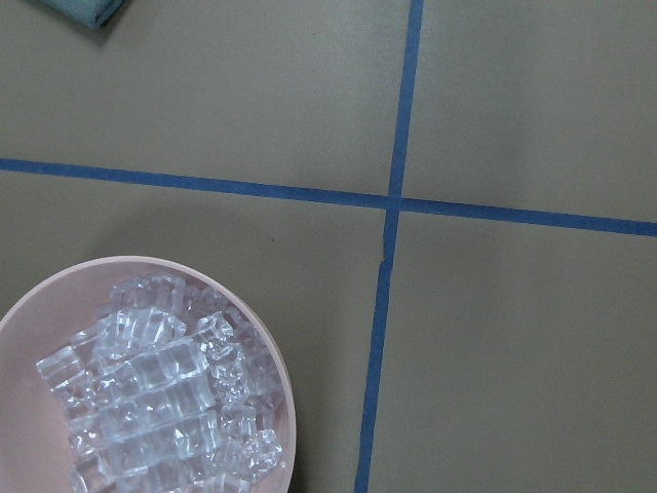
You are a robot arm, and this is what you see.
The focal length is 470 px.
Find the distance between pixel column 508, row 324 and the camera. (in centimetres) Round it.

about 35 centimetres

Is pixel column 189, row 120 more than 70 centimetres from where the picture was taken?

no

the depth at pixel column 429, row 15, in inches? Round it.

about 14 inches

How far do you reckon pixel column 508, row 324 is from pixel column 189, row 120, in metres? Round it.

about 0.29 metres

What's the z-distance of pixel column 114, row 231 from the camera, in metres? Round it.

about 0.38 metres

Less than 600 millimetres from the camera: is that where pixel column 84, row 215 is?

yes

